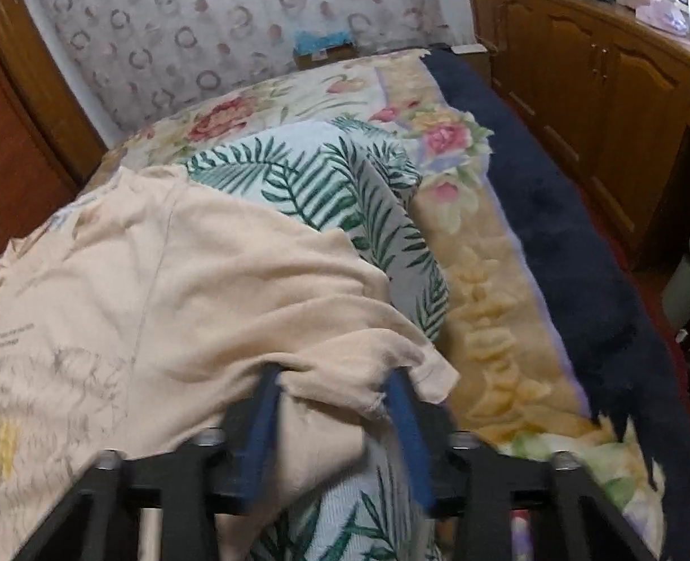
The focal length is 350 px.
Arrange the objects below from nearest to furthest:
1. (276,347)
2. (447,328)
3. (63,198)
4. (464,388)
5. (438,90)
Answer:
1. (276,347)
2. (464,388)
3. (447,328)
4. (438,90)
5. (63,198)

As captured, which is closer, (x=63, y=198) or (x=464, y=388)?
(x=464, y=388)

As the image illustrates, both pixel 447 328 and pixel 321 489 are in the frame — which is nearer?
pixel 321 489

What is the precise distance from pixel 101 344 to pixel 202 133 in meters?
1.039

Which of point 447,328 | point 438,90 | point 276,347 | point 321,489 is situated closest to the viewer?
point 321,489

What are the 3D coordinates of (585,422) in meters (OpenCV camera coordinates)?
(0.247, 0.143, 0.272)

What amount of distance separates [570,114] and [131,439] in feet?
4.564

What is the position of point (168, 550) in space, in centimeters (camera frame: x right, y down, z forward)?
(-3.0, 4.8, 4.2)

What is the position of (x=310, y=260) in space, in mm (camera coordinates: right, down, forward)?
(-15, -9, 150)

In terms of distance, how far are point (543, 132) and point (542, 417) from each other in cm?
134.0

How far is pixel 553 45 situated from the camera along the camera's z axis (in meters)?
0.863

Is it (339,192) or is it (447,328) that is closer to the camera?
(339,192)

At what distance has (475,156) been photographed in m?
0.583

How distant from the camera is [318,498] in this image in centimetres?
9.8

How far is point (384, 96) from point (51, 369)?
922mm

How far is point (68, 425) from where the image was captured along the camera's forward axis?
134 millimetres

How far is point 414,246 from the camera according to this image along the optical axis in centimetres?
28.8

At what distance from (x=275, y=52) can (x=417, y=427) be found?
1975mm

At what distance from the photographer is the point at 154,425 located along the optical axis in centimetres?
12.3

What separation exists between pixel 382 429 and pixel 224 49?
6.590 feet

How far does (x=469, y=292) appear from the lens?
1.351 feet

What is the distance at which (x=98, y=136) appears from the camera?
165.7cm

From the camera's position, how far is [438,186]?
55.1 centimetres
